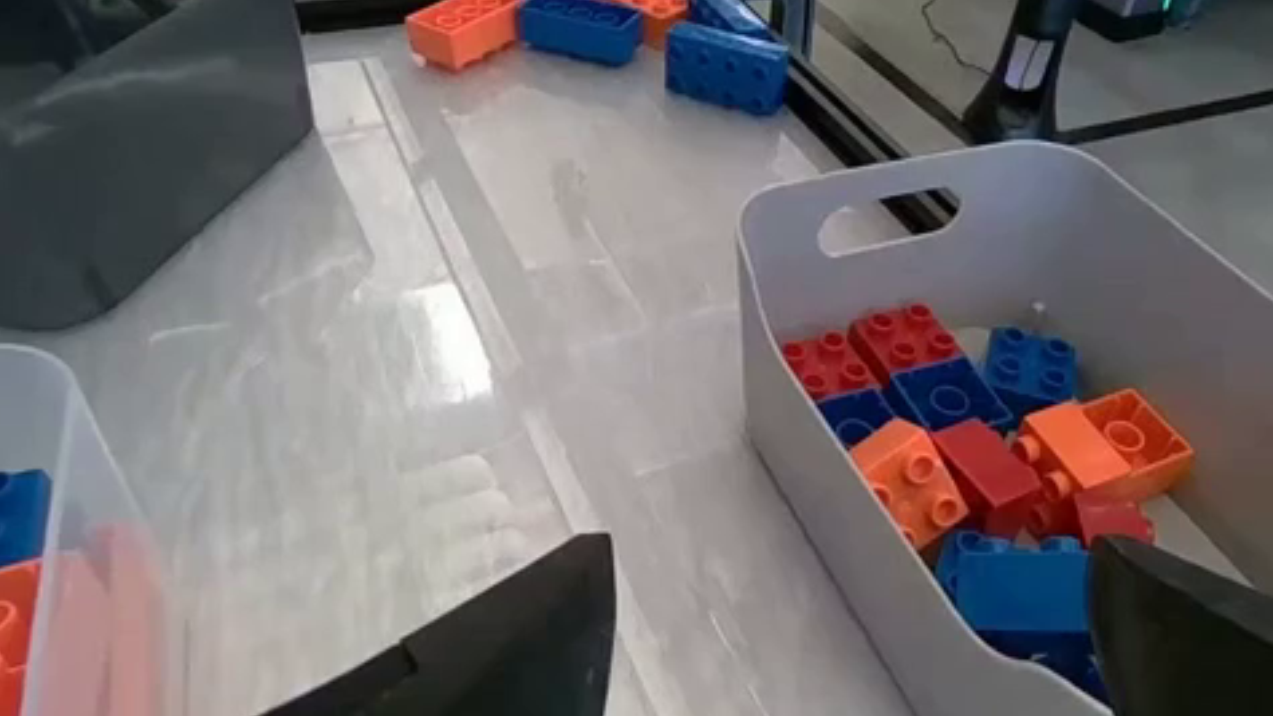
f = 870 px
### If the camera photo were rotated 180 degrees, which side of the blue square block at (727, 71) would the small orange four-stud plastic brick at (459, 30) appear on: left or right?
right

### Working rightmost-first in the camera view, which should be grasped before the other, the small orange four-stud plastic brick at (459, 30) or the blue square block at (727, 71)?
the blue square block

